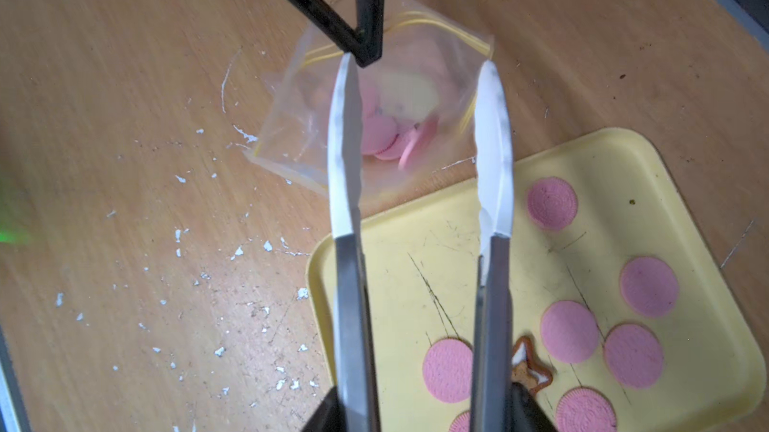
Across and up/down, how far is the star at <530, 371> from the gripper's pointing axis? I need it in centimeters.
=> right by 8.1 centimeters, down by 11.1 centimeters
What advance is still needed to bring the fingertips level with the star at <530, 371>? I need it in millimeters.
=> 102 millimeters
